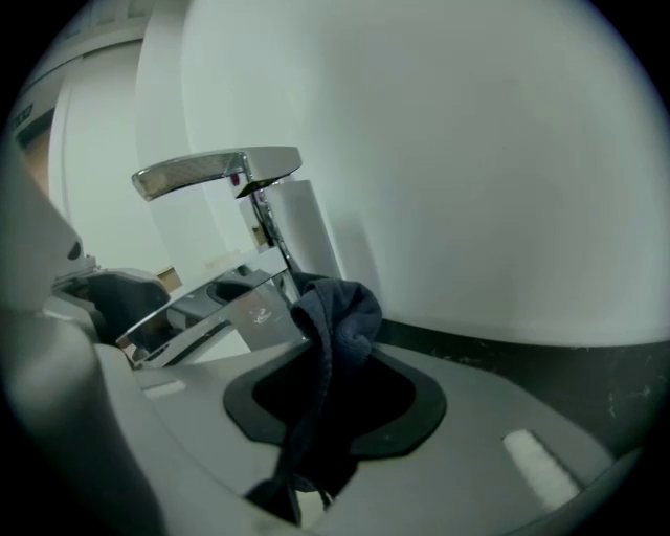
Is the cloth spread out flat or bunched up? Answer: The cloth is bunched up and hanging down.
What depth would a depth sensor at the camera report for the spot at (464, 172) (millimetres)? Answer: 81 mm
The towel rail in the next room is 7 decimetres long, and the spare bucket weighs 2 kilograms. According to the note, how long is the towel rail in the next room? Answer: The towel rail is 7 decimetres long.
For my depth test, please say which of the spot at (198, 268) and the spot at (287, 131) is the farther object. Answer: The spot at (198, 268)
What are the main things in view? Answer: A chrome faucet, a dark cloth, a black piece on a grey surface, and a pale wall.
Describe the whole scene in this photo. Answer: A wide, fisheye view shows a shiny chrome faucet in front of a plain pale wall. A dark cloth hangs from the faucet area over a black piece on a light grey surface. A white panel or door and a dark object are visible in the background on the left.
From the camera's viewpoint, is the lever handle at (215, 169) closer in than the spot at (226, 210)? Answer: Yes
